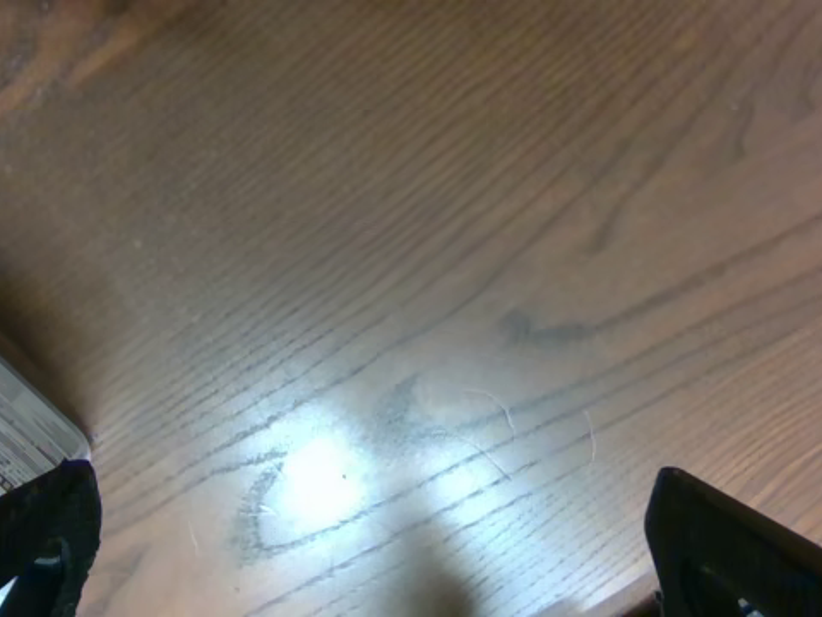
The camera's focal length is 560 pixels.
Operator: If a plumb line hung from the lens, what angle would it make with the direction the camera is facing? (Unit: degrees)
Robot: 18 deg.
